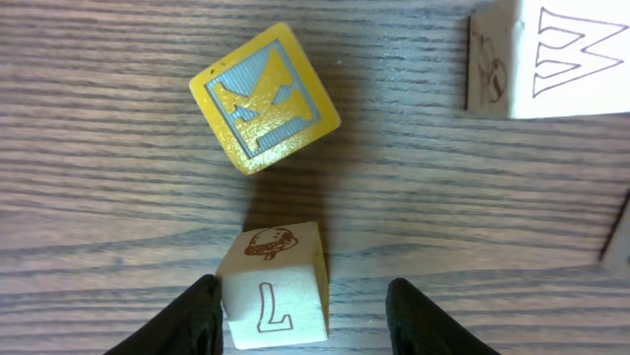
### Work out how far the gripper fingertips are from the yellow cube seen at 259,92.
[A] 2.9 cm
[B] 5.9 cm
B

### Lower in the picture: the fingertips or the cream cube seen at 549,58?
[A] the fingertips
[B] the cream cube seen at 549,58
A

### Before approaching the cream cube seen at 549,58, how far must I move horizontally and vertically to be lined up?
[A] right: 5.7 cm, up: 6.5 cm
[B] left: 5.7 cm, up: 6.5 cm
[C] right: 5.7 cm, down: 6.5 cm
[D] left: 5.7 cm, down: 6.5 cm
A

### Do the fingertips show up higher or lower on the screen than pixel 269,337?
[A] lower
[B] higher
B

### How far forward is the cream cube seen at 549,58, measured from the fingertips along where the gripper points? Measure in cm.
0.9 cm.

